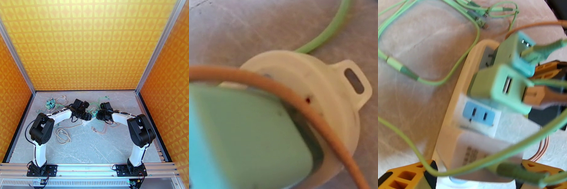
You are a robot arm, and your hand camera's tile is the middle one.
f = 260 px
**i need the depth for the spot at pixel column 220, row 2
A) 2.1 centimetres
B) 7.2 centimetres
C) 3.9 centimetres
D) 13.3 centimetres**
D)

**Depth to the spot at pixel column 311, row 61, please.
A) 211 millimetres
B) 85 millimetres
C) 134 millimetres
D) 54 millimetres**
B)

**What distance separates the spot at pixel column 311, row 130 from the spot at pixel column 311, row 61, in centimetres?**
2.3 centimetres

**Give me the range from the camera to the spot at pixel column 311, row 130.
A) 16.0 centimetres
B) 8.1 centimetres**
B)

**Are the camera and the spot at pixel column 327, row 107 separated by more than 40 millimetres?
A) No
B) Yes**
B)

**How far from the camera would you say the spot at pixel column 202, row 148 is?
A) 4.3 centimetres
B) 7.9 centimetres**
A)

